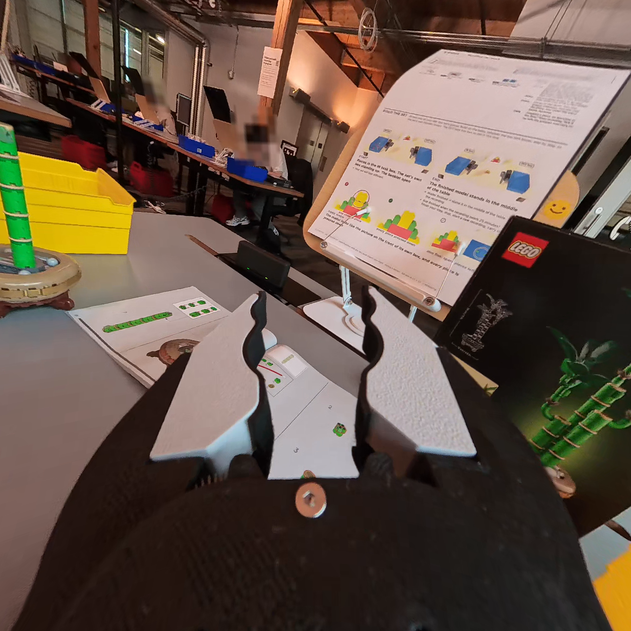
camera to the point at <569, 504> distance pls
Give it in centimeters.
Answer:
23.3 cm
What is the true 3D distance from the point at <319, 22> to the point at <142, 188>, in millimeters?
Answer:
4048 mm
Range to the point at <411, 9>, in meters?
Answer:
4.007 m
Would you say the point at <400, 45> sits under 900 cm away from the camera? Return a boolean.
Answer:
True
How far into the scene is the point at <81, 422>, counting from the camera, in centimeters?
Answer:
22.3 cm
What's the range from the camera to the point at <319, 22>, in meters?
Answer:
4.336 m
